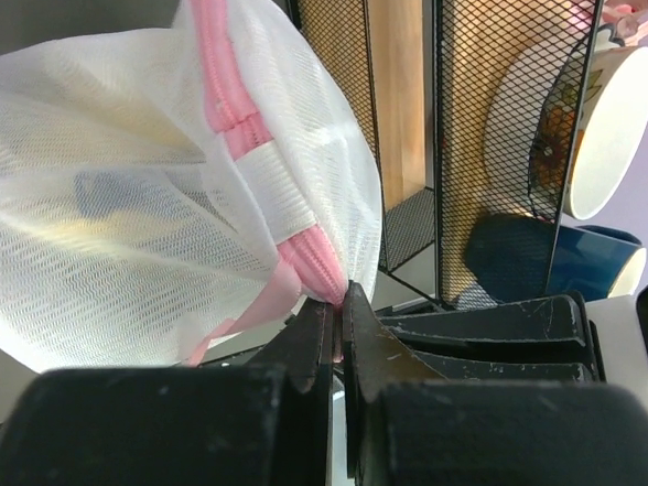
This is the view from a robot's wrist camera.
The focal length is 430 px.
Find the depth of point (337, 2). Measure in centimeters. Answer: Around 31.2 centimeters.
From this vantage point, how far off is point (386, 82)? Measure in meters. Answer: About 0.441 meters from the camera.
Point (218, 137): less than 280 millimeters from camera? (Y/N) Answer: Y
